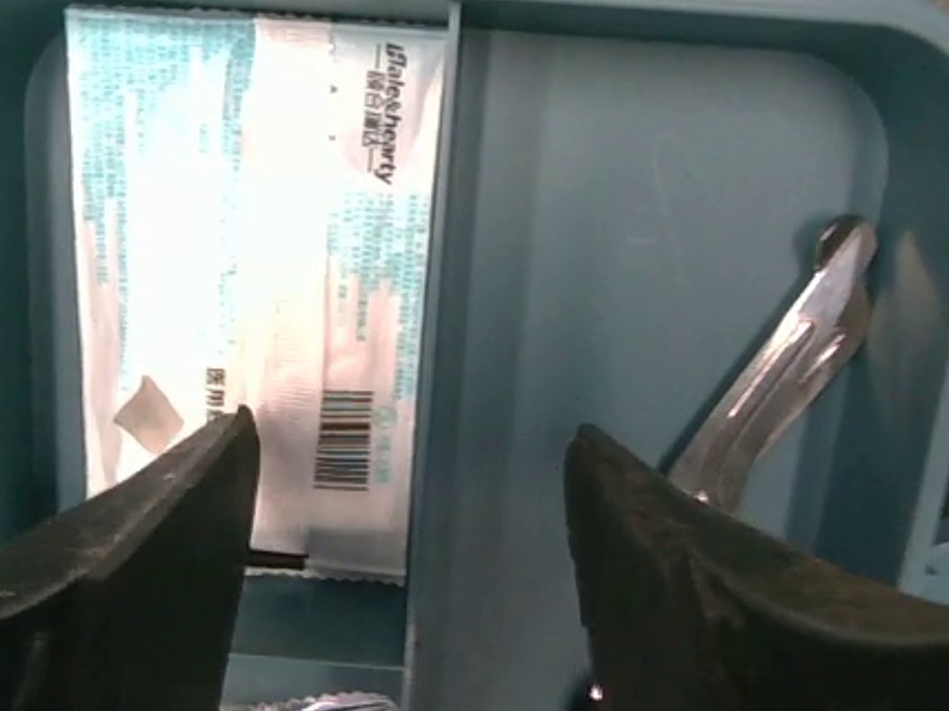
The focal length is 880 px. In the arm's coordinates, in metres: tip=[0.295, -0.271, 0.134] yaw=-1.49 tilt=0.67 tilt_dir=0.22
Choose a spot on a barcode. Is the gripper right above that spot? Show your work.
Barcode: pixel (347, 412)
Going straight down, the gripper lands at: (407, 443)
Offset right in the picture ≈ -0.011 m
Offset up in the picture ≈ 0.006 m
Picture right, in the arm's axes = (cos(yaw), sin(yaw)) = (cos(-1.49), sin(-1.49)) = (0.081, -0.997)
Picture up, in the arm's axes = (-sin(yaw), cos(yaw)) = (0.997, 0.081)
Move = offset right × picture right + offset up × picture up = -0.011 × (0.081, -0.997) + 0.006 × (0.997, 0.081) = (0.005, 0.011) m
Target = tip + move = (0.295, -0.271) + (0.005, 0.011) = (0.300, -0.260) m
Distance to move = √(0.005² + 0.011²) = 0.012 m
Lined up (within 0.02 m)? 0.012 < 0.02, so yes
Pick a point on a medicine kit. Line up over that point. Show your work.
Medicine kit: pixel (652, 149)
Going straight down, the gripper lands at: (407, 443)
Offset right in the picture ≈ 0.039 m
Offset up in the picture ≈ 0.050 m
Picture right, in the arm's axes = (cos(yaw), sin(yaw)) = (cos(-1.49), sin(-1.49)) = (0.081, -0.997)
Picture up, in the arm's axes = (-sin(yaw), cos(yaw)) = (0.997, 0.081)
Move = offset right × picture right + offset up × picture up = 0.039 × (0.081, -0.997) + 0.050 × (0.997, 0.081) = (0.053, -0.035) m
Target = tip + move = (0.295, -0.271) + (0.053, -0.035) = (0.348, -0.306) m
Distance to move = √(0.053² + (-0.035)²) = 0.064 m
Lined up before the move (within 0.02 m)? 0.064 ≥ 0.02, so no
